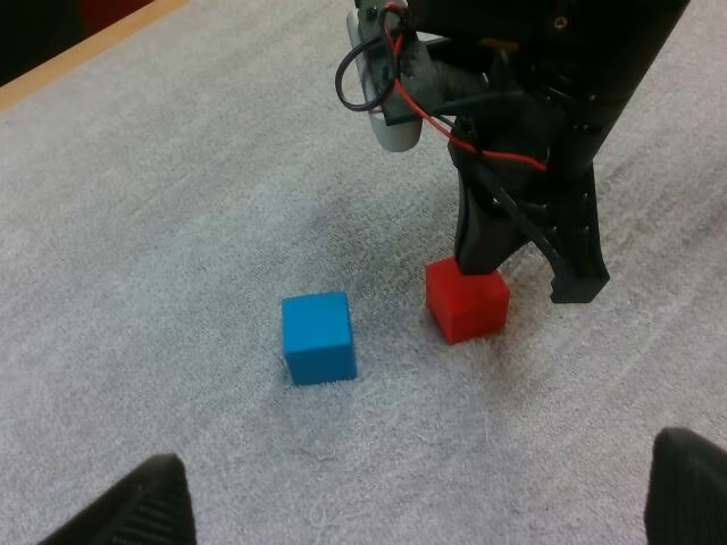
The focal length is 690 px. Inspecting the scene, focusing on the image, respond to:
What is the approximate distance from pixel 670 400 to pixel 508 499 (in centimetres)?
11.8

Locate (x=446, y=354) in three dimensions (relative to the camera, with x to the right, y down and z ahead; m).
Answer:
(0.045, 0.045, 0.448)

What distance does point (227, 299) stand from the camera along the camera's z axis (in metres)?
0.490

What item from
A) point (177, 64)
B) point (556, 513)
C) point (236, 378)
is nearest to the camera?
point (556, 513)

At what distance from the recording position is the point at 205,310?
48.5 cm

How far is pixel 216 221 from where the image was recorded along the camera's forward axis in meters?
0.534

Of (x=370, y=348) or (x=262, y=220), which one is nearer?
(x=370, y=348)

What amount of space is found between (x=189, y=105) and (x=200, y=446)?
32.6 centimetres

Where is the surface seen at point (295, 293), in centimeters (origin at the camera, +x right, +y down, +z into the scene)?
(-5.8, 0.6, 48.7)

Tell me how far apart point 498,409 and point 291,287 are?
0.168 m

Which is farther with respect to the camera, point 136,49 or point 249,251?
point 136,49

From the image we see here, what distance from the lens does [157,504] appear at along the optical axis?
85 mm

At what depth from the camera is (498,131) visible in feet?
1.031

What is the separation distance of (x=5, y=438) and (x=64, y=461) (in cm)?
4.5

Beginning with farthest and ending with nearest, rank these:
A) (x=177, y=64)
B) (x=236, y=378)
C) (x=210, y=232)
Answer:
(x=177, y=64), (x=210, y=232), (x=236, y=378)

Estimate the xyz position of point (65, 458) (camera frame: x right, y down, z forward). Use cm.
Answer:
(-19.1, 10.6, 42.6)

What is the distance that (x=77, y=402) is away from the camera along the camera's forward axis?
1.471ft

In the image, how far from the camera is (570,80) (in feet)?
0.924

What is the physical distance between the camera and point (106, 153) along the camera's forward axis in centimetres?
58.8

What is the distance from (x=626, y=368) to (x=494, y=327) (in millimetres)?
84

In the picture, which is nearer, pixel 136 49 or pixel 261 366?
pixel 261 366

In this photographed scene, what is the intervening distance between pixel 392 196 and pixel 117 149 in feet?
0.796

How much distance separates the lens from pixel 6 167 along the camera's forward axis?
1.928ft
